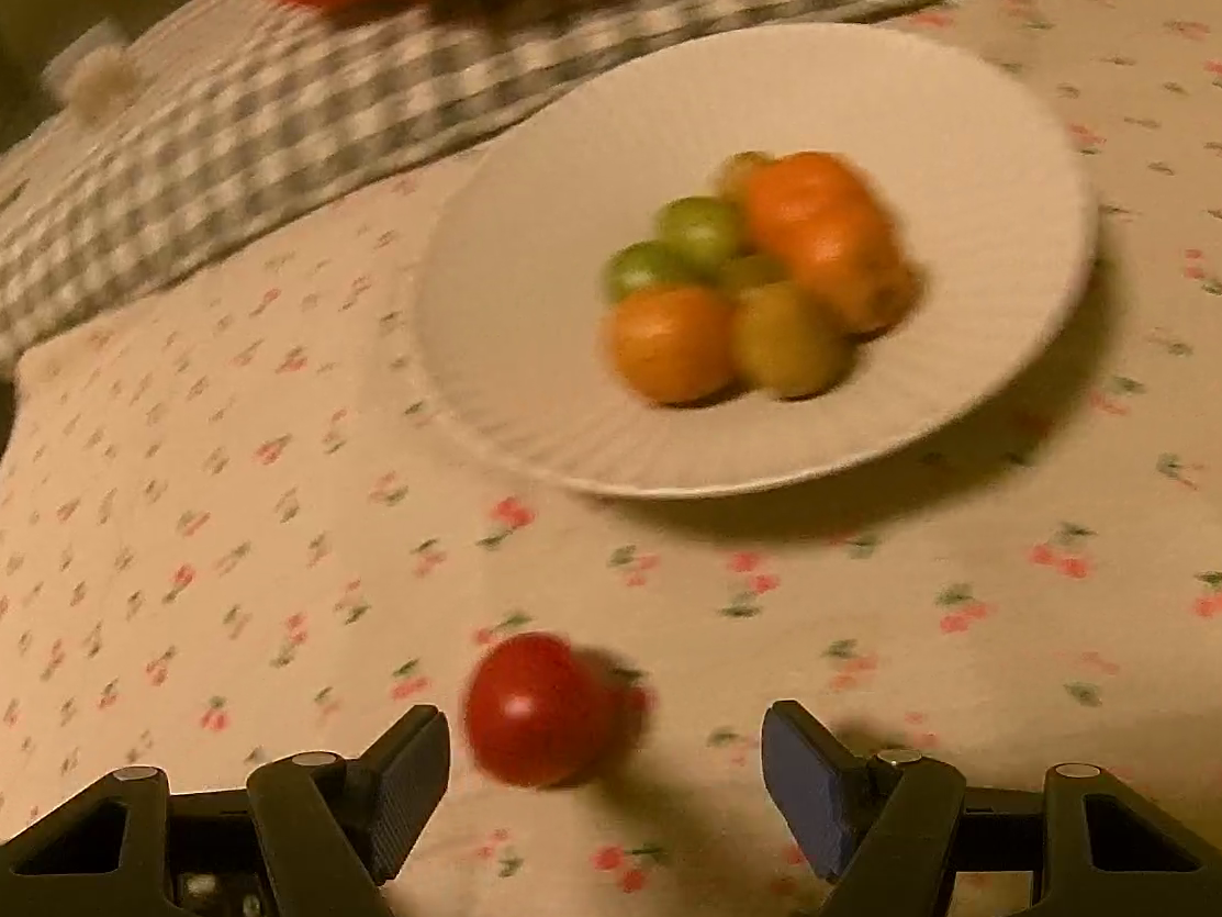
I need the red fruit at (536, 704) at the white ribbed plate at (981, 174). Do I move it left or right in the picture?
right
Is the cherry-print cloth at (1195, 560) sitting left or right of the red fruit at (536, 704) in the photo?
right
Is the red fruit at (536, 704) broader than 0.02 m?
yes
